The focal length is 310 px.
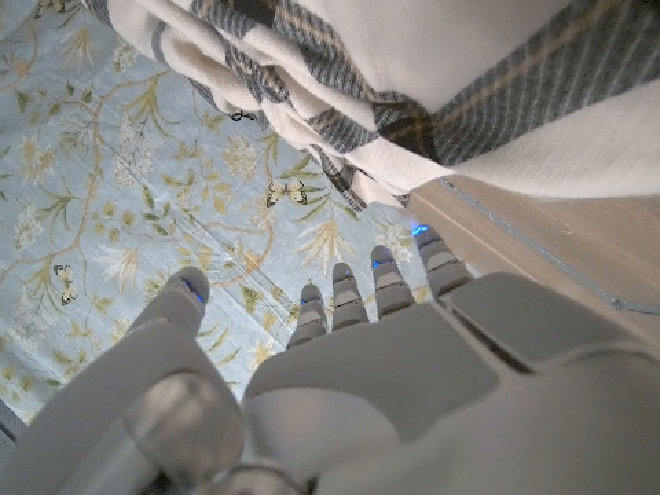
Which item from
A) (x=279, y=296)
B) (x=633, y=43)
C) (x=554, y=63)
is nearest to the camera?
(x=633, y=43)

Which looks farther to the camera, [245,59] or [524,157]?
[245,59]

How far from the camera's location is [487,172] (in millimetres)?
192

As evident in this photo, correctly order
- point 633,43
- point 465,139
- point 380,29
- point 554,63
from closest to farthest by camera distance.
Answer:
point 633,43, point 554,63, point 380,29, point 465,139

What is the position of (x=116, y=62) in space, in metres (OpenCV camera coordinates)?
(-0.467, -0.369, 0.649)

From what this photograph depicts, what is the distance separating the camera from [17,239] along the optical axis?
657 mm

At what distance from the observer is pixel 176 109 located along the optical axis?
0.63m

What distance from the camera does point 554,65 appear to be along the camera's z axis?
125 millimetres

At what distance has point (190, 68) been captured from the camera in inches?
13.28

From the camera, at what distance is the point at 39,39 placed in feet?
2.19

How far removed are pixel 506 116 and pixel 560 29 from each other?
2.05 inches

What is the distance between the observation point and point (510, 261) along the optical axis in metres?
0.40

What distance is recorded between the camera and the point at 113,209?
639 mm

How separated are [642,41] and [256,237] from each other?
0.57 metres

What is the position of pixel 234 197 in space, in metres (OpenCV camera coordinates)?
(-0.197, -0.094, 0.617)

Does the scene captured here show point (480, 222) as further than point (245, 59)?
Yes

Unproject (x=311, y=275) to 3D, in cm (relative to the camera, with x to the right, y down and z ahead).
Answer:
(-3.8, 5.1, 59.7)

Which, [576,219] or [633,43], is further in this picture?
[576,219]

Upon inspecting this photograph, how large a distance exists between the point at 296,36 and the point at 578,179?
18.3 centimetres

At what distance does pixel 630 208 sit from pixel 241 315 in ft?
1.87

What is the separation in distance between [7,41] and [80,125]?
273 millimetres

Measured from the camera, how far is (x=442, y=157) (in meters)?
0.20

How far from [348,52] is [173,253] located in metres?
0.56
